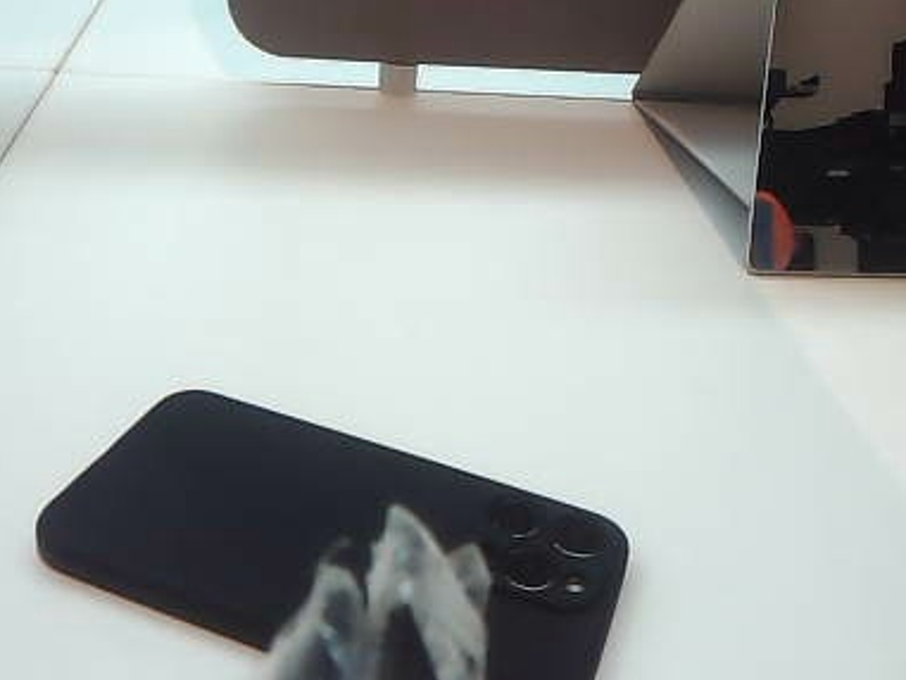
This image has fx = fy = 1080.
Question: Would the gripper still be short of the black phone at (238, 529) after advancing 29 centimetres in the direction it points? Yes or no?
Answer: No.

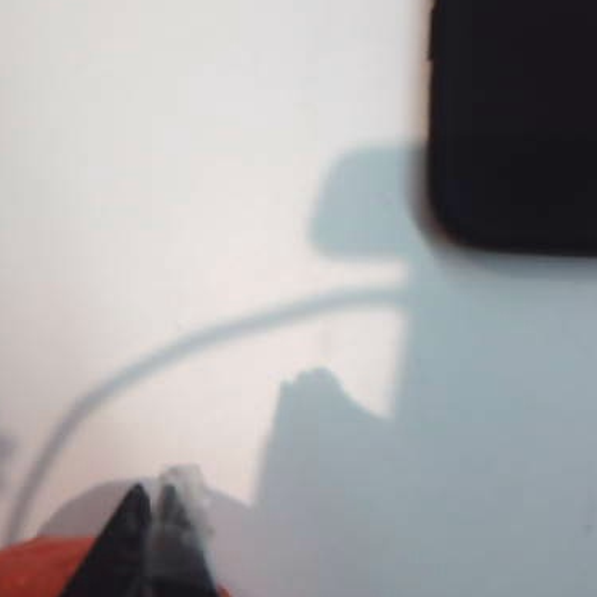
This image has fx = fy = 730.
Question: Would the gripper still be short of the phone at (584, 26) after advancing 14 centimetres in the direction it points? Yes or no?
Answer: No.

